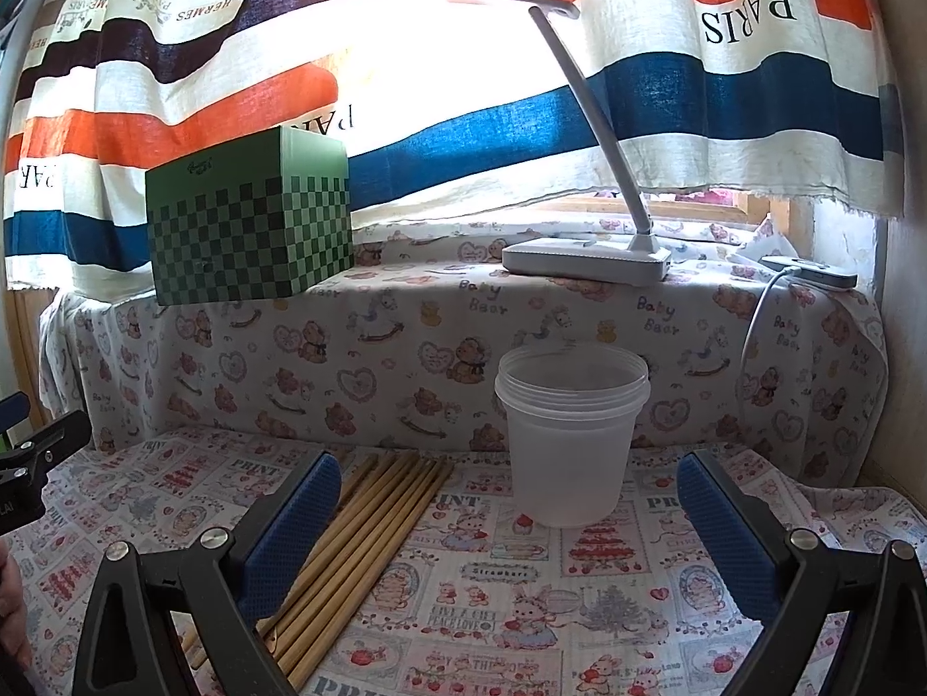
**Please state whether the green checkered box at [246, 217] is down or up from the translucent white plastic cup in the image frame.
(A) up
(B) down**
A

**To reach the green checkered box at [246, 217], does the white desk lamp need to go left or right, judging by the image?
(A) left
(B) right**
A

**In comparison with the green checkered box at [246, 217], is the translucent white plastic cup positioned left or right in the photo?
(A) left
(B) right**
B

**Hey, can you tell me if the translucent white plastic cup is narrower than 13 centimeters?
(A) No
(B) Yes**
B

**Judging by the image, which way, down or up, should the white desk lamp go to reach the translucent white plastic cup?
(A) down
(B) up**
A

